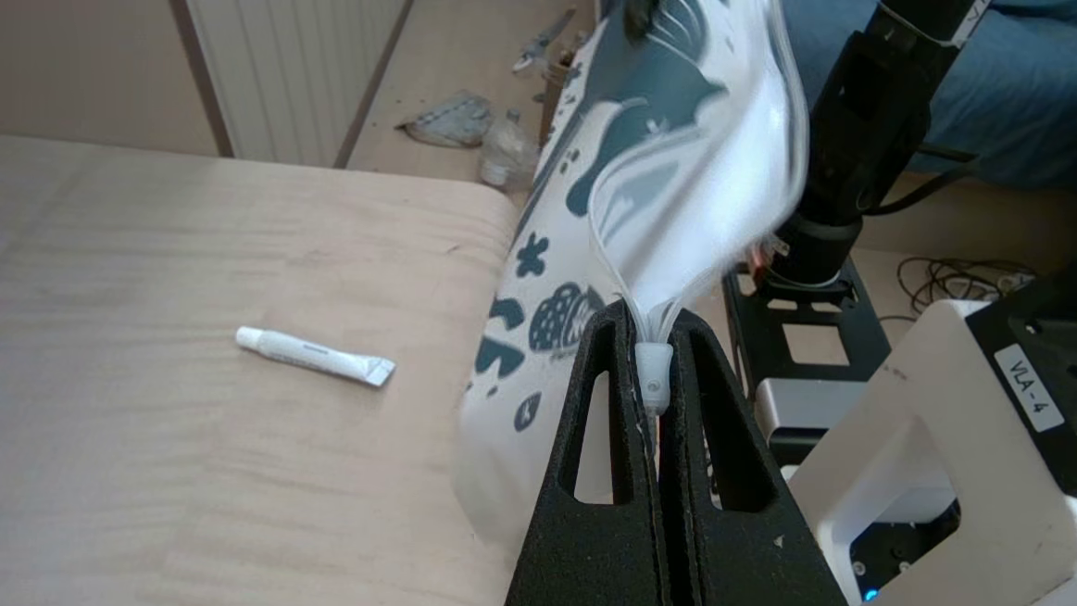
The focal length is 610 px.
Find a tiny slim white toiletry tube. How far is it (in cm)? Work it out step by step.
Location: (316, 355)
Edge pixels: (235, 337), (391, 375)
Apparent span = sqrt((391 - 235)^2 + (375 - 337)^2) = 161 px
Physical span ≈ 7.6 cm
Depth = focal length * physical span / apparent span = 610 * 7.6 / 161 = 28.8 cm
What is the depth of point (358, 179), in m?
0.387
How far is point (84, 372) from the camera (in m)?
0.267
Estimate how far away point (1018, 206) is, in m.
1.577
